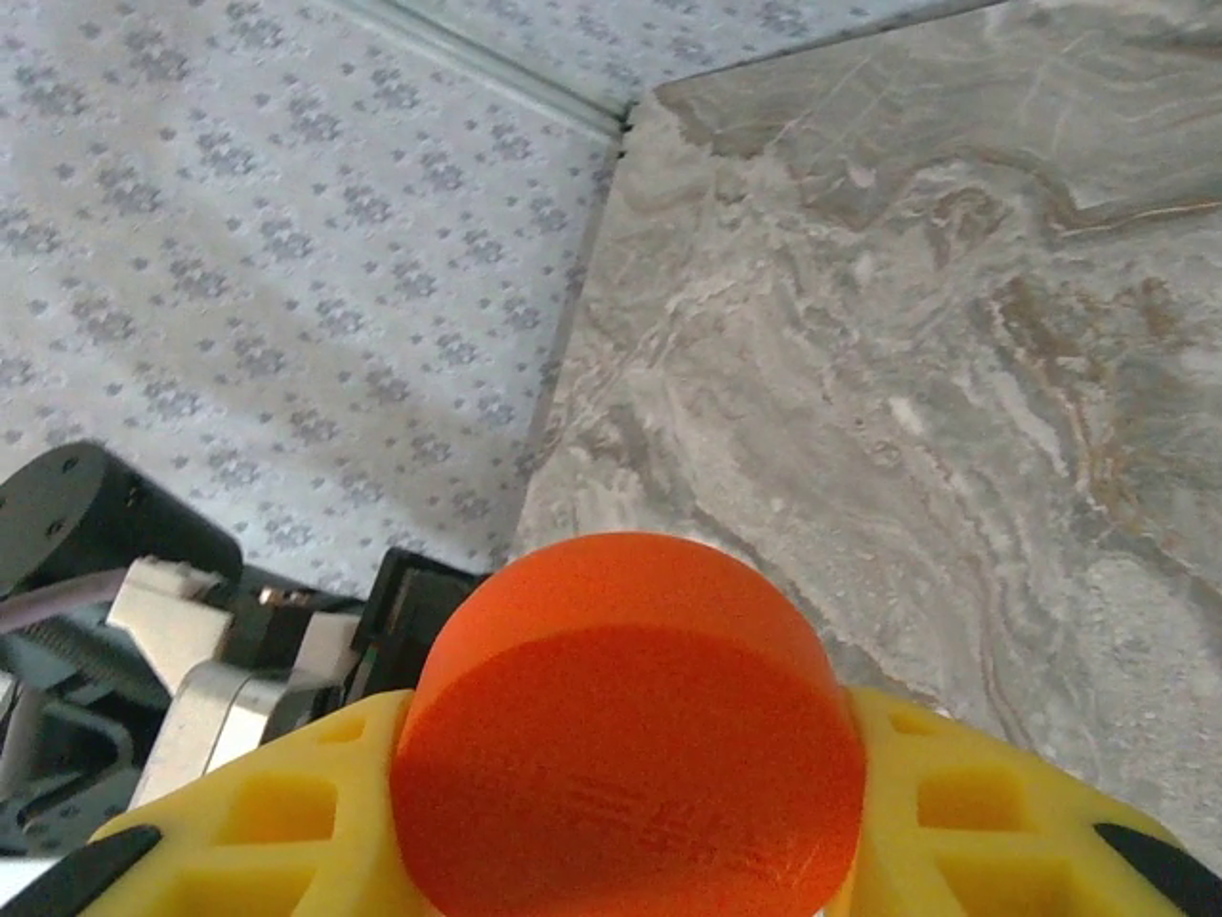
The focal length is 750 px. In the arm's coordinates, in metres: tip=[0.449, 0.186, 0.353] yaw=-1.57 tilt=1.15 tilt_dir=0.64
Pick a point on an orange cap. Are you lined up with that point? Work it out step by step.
Orange cap: at (631, 744)
Spot straight below the gripper: (621, 741)
Gap right in the picture ≈ 0.015 m
Gap up in the picture ≈ -0.001 m
Picture right, in the arm's axes = (cos(yaw), sin(yaw)) = (cos(-1.57), sin(-1.57)) = (0.001, -1.000)
Picture up, in the arm's axes = (-sin(yaw), cos(yaw)) = (1.000, 0.001)
Move = gap right × picture right + gap up × picture up = 0.015 × (0.001, -1.000) + (-0.001) × (1.000, 0.001) = (-0.001, -0.015) m
Target = tip + move = (0.449, 0.186) + (-0.001, -0.015) = (0.448, 0.171) m
Distance to move = √((-0.001)² + (-0.015)²) = 0.015 m
Lined up (within 0.02 m)? 0.015 < 0.02, so yes
